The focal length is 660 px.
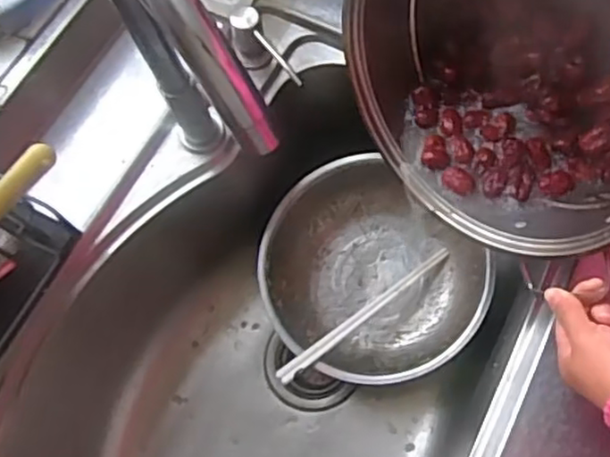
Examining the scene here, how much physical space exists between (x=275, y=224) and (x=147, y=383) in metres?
0.216

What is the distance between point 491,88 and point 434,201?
11.2 cm

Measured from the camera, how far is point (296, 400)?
0.730 m

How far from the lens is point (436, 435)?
2.269 ft

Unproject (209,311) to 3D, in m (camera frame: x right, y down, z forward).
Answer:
(-0.102, 0.092, 0.762)

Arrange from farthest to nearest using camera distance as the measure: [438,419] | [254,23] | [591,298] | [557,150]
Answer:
[438,419] → [254,23] → [557,150] → [591,298]

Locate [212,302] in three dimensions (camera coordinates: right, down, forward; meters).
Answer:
(-0.099, 0.082, 0.763)

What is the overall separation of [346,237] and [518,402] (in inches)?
12.25

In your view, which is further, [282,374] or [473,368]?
[473,368]

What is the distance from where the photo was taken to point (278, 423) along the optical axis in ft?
2.377

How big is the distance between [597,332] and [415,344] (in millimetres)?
313

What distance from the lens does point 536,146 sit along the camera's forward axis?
0.531 metres

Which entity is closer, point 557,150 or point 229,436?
point 557,150

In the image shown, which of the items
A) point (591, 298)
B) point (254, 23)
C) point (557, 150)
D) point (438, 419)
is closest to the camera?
point (591, 298)

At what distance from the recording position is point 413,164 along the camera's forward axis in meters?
0.545

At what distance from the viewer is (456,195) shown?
1.741 feet

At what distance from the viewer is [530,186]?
0.525 m

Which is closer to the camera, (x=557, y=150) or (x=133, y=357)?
(x=557, y=150)

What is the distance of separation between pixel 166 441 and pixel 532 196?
457 millimetres

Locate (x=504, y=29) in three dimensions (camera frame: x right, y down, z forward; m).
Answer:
(0.165, -0.165, 0.525)

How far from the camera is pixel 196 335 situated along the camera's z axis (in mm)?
757

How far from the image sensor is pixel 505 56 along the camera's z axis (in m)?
0.534
